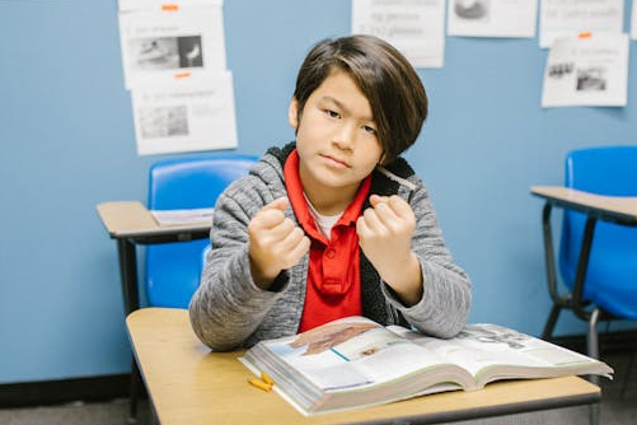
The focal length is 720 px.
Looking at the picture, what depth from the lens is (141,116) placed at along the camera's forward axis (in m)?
2.51

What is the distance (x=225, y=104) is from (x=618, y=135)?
1.59m

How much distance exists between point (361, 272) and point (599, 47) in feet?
6.88

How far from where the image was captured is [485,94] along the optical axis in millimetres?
2765

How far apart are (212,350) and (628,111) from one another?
2427 millimetres

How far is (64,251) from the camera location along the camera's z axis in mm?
2535

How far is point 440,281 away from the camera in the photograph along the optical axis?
995 millimetres

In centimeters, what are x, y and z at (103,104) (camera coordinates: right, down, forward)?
(-72, -36, 248)

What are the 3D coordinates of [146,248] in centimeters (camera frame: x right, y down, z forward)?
(-55, 12, 237)

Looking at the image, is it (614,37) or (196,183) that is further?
(614,37)

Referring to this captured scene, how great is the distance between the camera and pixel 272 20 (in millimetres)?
2562

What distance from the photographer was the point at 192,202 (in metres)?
2.24

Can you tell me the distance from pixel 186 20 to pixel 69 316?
1.10m

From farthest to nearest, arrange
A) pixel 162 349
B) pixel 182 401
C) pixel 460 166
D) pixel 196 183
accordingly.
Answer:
pixel 460 166 > pixel 196 183 > pixel 162 349 > pixel 182 401

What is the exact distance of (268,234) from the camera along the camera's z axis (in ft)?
2.87

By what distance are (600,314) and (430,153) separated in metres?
0.90

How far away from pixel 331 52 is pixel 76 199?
163 cm

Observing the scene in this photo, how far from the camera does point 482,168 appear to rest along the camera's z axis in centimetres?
281

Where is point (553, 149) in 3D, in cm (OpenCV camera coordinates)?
(94, -25, 286)

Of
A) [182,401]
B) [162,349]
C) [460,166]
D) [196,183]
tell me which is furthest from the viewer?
[460,166]

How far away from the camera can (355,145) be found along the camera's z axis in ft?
3.57

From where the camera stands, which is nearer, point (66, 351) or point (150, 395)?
point (150, 395)
